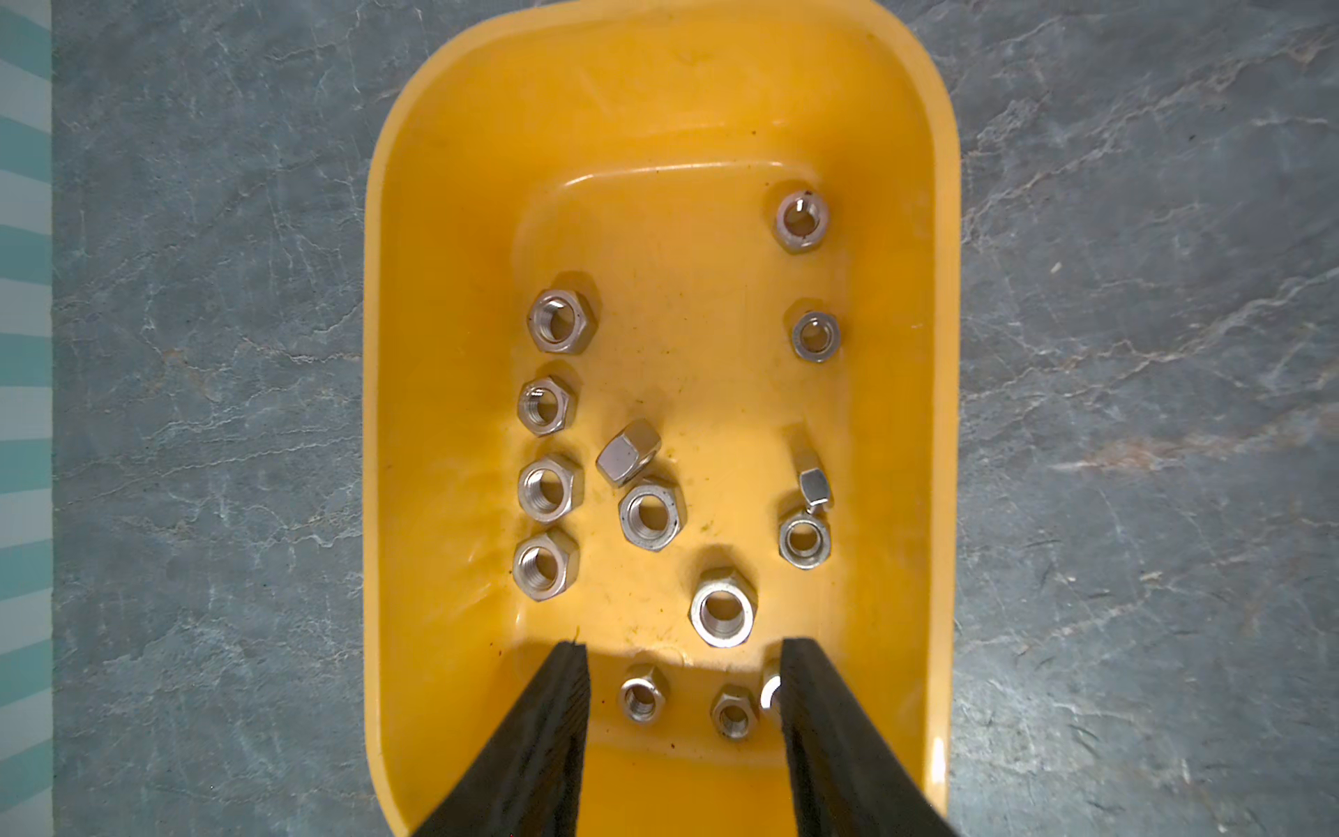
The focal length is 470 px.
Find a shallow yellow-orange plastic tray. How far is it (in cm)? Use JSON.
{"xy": [597, 144], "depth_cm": 17.8}
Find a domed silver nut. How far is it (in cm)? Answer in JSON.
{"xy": [546, 559], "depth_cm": 19.7}
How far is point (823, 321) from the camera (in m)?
0.171
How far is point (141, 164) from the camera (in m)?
0.243
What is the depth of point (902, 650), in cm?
13.1
